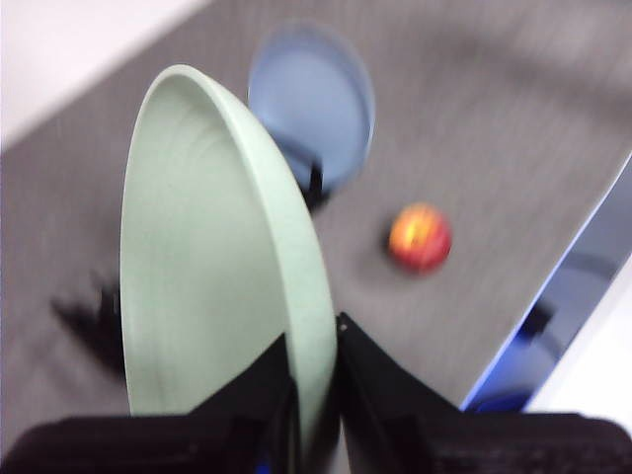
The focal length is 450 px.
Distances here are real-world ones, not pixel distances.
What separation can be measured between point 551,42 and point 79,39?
0.75 meters

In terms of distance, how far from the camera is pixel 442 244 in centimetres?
50.6

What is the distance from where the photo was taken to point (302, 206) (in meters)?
0.11

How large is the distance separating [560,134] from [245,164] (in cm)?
61.4

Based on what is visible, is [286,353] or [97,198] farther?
[97,198]

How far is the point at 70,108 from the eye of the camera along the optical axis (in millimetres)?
756

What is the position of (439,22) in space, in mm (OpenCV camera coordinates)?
(192, -356, 743)

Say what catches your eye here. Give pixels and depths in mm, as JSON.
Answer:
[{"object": "green plate", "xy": [212, 268], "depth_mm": 206}]

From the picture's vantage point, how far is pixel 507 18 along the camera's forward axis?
0.73 meters

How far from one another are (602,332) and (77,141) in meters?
0.77

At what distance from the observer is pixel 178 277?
0.763ft

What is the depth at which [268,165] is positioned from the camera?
10.6 cm

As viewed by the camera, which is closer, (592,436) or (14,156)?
(592,436)

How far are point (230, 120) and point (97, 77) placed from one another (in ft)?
2.65

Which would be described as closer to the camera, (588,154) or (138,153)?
(138,153)

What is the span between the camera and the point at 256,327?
0.17m

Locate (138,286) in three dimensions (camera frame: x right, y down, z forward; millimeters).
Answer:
(-104, 28, 253)

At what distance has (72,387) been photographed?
0.53 metres
